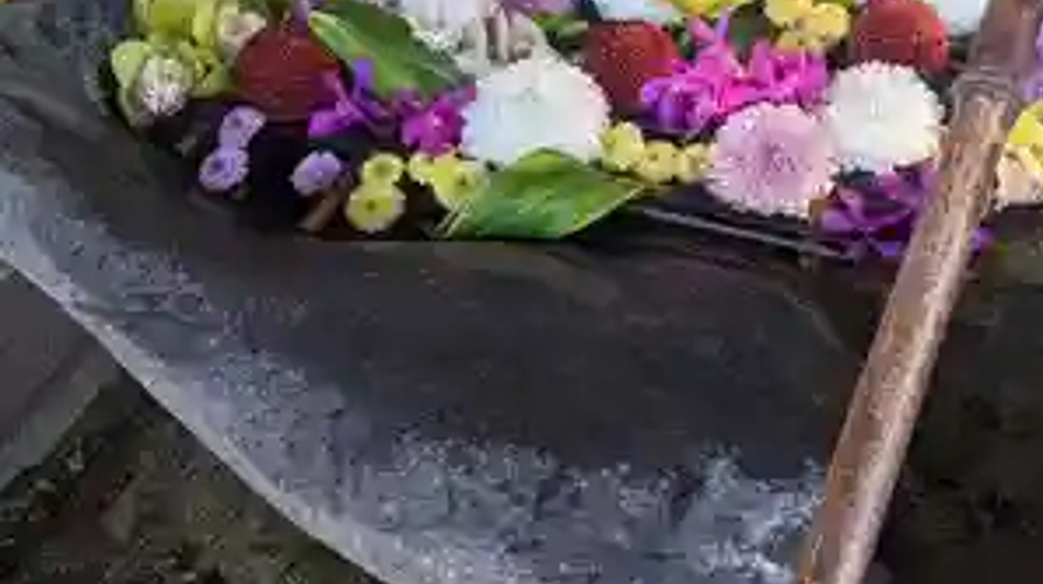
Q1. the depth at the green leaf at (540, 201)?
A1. 164.5cm

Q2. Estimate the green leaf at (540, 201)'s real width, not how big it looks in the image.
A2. 4.0cm

